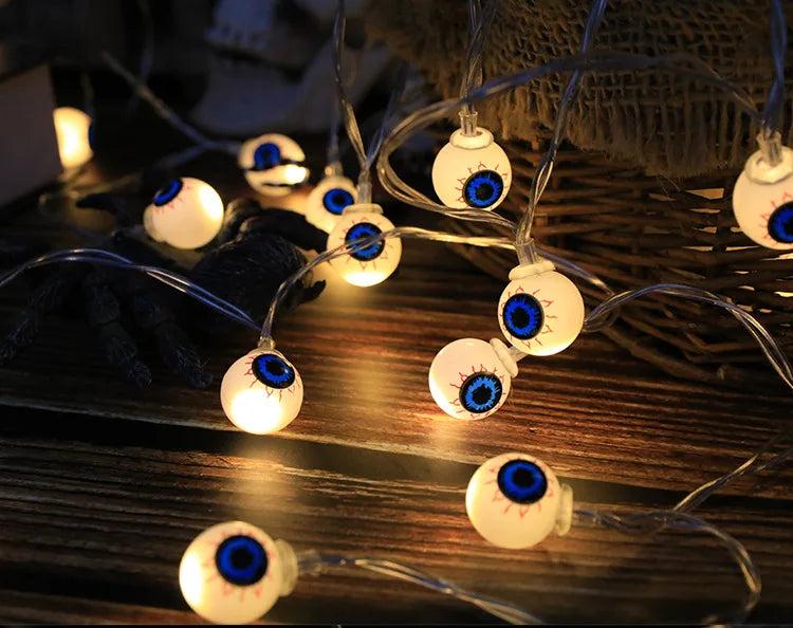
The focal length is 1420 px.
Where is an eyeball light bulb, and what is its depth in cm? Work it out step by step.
Position in the image: (236, 573)
Edges: (179, 582), (296, 562)
Span in pixels = sqrt((296 - 179)^2 + (582 - 562)^2) = 119 px
True span: about 3.5 cm
Distance = focal length * true span / span in pixels = 1420 * 3.5 / 119 = 41.8 cm
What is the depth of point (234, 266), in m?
0.565
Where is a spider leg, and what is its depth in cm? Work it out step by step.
Position in the image: (112, 330)
Edges: (88, 275), (141, 386)
Span in pixels = sqrt((141 - 88)^2 + (386 - 275)^2) = 123 px
True span: about 4.8 cm
Distance = focal length * true span / span in pixels = 1420 * 4.8 / 123 = 55.4 cm
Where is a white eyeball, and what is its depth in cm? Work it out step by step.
Position in the image: (517, 501)
Edges: (466, 491), (571, 513)
Span in pixels = sqrt((571 - 466)^2 + (513 - 491)^2) = 107 px
True span: about 3.3 cm
Distance = focal length * true span / span in pixels = 1420 * 3.3 / 107 = 43.8 cm
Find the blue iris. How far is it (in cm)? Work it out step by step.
Position in the image: (241, 560)
Edges: (218, 549), (265, 572)
Span in pixels = sqrt((265 - 218)^2 + (572 - 549)^2) = 52 px
True span: about 1.5 cm
Distance = focal length * true span / span in pixels = 1420 * 1.5 / 52 = 41.0 cm
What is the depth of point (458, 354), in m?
0.489
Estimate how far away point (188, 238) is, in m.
0.601
